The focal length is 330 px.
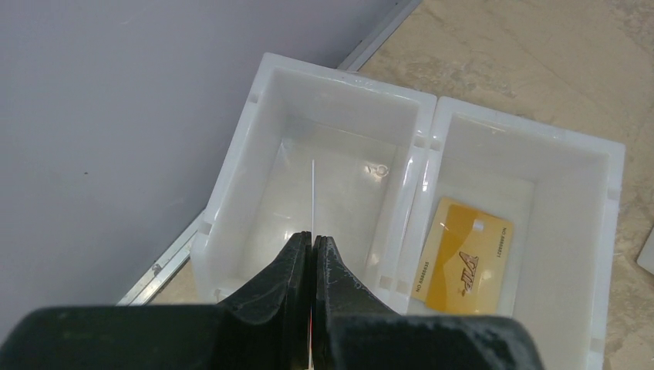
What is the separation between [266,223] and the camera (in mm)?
277

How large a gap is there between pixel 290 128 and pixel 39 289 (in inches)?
8.05

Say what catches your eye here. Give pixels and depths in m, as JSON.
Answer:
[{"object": "thin white card", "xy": [312, 192], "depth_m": 0.280}, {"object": "yellow card", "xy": [462, 253], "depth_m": 0.268}, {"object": "white two-part bin", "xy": [420, 139], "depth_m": 0.212}]

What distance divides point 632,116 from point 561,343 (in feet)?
0.74

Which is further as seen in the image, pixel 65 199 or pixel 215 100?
pixel 215 100

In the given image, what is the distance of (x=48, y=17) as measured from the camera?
0.385ft

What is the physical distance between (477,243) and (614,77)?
0.21m

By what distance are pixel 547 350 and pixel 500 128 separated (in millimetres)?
146

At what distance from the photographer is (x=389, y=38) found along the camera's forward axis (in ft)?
1.05

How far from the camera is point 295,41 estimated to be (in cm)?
25.7

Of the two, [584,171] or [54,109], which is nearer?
[54,109]

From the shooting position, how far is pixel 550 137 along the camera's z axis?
0.21 m

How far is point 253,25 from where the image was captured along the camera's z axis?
20.7 centimetres

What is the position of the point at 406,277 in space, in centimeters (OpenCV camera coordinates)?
(4.3, 5.2, 19.2)

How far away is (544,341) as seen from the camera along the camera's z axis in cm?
21.5

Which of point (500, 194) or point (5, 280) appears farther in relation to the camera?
point (500, 194)

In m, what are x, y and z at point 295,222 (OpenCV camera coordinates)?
(-0.030, 0.030, 0.277)

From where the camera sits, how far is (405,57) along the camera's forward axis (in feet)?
1.03
